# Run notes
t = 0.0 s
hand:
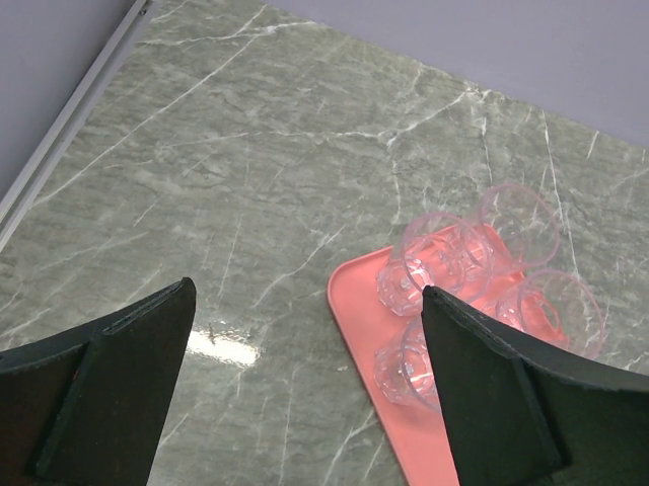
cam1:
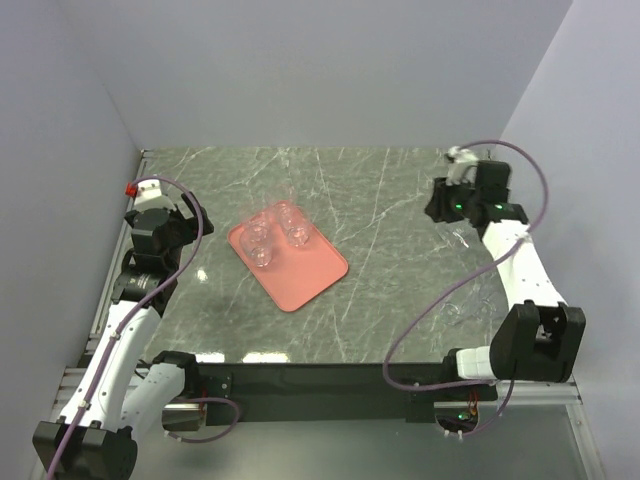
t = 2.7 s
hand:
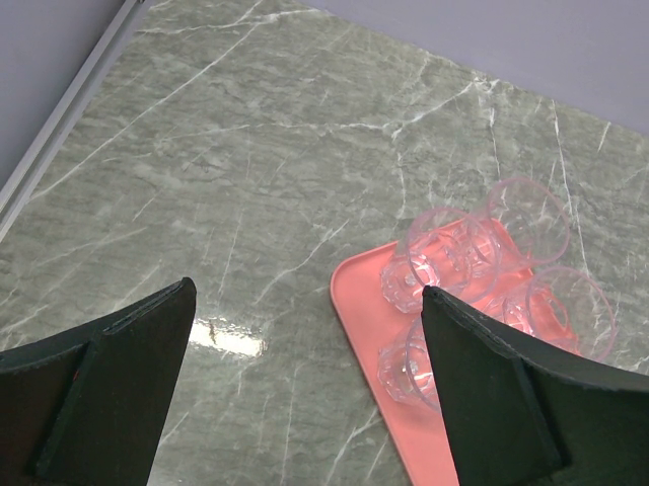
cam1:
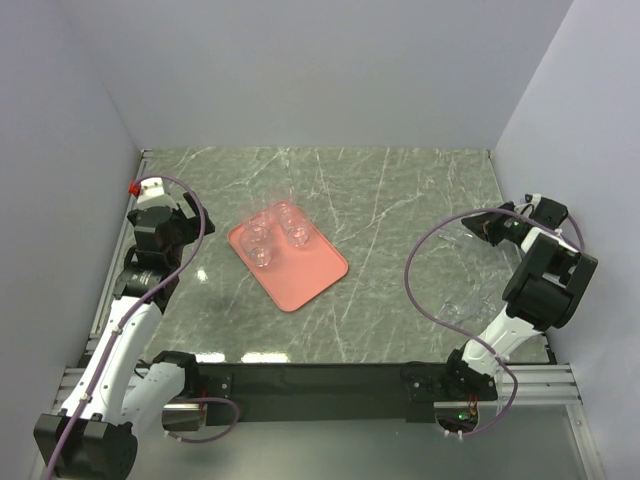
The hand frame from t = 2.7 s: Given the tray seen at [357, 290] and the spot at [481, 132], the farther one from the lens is the spot at [481, 132].
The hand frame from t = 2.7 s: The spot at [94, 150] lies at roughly 38.8 centimetres from the camera.
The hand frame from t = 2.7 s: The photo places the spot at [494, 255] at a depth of 43.5 centimetres.
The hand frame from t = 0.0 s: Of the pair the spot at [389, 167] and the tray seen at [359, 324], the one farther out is the spot at [389, 167].
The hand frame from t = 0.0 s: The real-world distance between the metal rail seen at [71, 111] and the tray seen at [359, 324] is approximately 38.4 centimetres.
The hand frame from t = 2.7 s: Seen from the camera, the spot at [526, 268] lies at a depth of 43.8 centimetres.
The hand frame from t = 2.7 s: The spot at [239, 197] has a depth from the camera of 40.3 centimetres.
